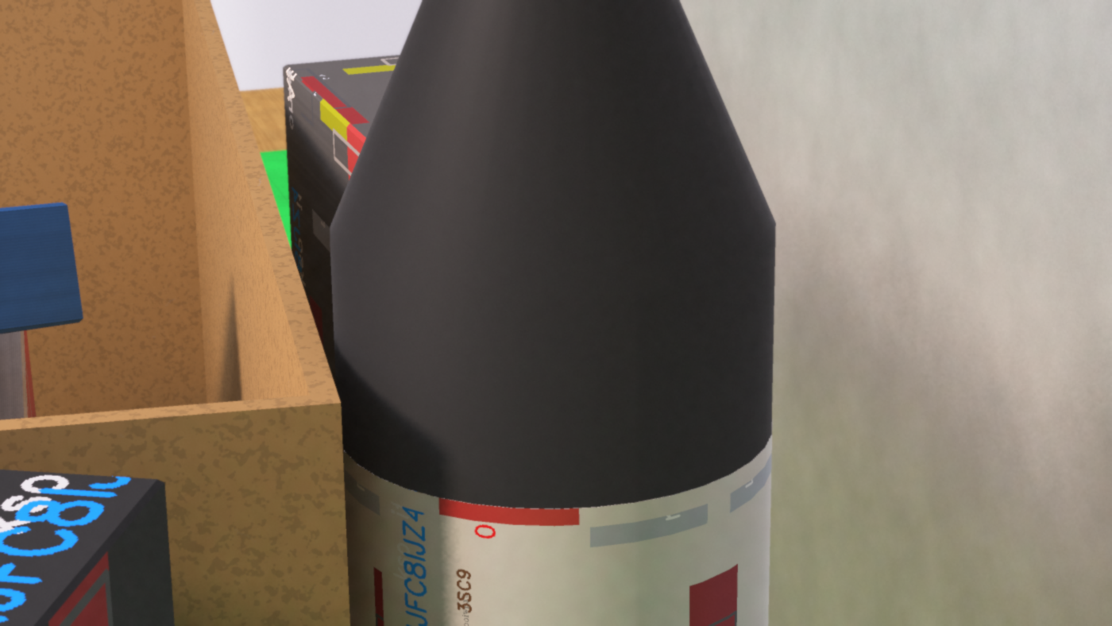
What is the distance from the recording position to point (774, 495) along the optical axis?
1097 mm

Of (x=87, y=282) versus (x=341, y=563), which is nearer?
(x=341, y=563)

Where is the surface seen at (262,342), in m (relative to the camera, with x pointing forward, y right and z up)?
(0.488, -0.059, -0.006)

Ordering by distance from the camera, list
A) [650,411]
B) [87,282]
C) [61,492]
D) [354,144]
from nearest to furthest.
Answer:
[61,492] → [650,411] → [354,144] → [87,282]

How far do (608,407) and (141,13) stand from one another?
404 millimetres

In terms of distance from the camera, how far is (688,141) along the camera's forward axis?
1.272 ft

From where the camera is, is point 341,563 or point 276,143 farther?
point 276,143

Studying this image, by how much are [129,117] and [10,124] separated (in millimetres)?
37

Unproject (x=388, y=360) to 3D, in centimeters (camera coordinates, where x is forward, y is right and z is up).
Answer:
(39.2, -2.7, -0.8)

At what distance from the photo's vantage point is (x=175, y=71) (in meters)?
0.76

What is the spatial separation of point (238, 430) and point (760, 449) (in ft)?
0.30

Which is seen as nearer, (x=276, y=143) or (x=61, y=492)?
(x=61, y=492)

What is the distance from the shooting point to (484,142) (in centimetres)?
38.1

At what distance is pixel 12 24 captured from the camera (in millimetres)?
742

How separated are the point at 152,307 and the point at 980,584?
33.1 centimetres

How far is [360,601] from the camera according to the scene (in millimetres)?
417

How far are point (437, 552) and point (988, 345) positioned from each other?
513 millimetres

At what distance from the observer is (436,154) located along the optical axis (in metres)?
0.38

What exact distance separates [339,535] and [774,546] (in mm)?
734

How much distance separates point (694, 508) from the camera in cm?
39.7

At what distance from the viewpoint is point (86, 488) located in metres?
0.34

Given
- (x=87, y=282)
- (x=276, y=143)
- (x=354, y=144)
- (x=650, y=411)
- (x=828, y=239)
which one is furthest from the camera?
(x=276, y=143)

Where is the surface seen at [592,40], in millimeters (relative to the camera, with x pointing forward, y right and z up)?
(381, 6, 43)
